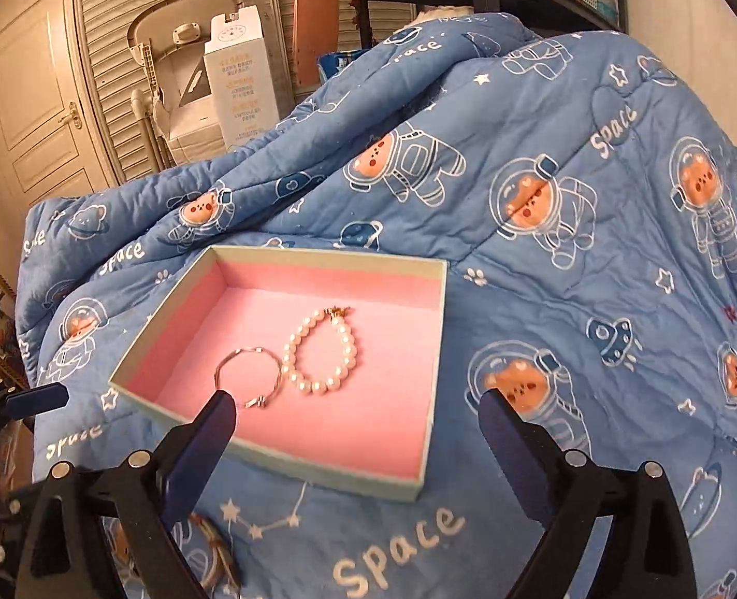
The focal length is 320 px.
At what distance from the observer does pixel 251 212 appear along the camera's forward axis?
32.5cm

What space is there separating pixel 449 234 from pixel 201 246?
0.907ft

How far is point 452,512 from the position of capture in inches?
5.52

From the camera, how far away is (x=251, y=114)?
484mm

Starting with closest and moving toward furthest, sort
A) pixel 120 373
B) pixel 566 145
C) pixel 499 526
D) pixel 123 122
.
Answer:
pixel 499 526 < pixel 120 373 < pixel 566 145 < pixel 123 122

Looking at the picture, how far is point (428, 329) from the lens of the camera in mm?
237

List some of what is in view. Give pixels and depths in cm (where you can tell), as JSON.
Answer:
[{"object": "pearl bracelet", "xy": [323, 353]}, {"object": "quilt", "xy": [564, 278], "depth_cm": 24.0}, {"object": "pale green box", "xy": [274, 459], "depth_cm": 13.3}, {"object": "thin rose-gold bangle", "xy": [248, 376]}, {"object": "white carton", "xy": [241, 75], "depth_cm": 42.8}]

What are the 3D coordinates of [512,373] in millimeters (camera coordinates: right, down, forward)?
(100, 51, 200)

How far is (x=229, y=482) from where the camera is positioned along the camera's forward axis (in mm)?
157

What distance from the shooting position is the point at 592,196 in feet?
0.720

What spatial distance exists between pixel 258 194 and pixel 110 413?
25.7cm

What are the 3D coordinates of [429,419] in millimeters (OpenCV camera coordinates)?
(28, 54, 135)

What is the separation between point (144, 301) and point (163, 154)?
1109 millimetres

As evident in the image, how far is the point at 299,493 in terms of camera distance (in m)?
0.153

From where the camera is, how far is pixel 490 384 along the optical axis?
19.6cm

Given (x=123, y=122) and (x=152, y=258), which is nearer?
(x=152, y=258)

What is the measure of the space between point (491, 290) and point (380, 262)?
10.0cm

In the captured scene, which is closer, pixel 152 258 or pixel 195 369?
pixel 195 369
